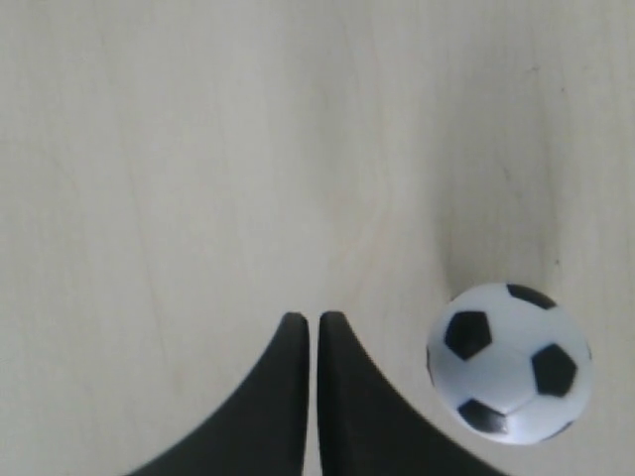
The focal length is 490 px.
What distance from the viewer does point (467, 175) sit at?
0.13m

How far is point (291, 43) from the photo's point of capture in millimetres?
138

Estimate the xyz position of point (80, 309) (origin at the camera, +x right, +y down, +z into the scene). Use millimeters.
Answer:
(-79, 31, 165)

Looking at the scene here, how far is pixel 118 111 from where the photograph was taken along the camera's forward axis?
0.505 ft

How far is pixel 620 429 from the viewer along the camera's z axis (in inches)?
4.94

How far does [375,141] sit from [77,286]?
0.11 m

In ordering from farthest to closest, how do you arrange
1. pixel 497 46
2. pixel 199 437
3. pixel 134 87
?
pixel 134 87 > pixel 497 46 > pixel 199 437

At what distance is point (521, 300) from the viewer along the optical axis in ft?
0.33

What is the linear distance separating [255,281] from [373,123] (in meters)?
0.06

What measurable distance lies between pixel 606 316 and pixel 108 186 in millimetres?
147

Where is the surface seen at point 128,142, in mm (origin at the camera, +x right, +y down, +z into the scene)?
(-59, -23, 154)

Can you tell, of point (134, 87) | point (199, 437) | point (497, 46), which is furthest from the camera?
point (134, 87)

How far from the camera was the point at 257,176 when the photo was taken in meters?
0.14

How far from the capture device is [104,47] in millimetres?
153

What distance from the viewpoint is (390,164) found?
0.439ft

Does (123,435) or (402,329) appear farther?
(123,435)

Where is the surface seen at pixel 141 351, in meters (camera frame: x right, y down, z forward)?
(-0.057, 0.044, 0.160)

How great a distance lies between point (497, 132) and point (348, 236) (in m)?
0.05

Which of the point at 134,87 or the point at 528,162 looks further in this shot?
the point at 134,87

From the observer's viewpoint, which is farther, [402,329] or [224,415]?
[402,329]

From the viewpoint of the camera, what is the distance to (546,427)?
97mm

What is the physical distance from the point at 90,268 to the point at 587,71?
0.15m

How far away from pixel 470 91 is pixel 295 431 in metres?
0.10
